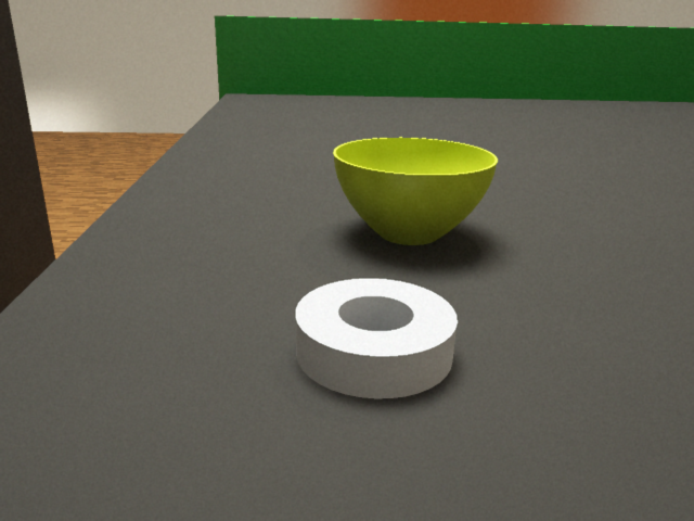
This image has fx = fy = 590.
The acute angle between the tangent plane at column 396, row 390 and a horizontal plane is 90°.
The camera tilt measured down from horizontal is 23°.
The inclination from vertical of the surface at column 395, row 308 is 0°.
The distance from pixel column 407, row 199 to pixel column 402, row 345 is 13 centimetres.
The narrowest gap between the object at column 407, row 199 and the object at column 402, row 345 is 7 centimetres.
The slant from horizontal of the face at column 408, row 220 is 56°.
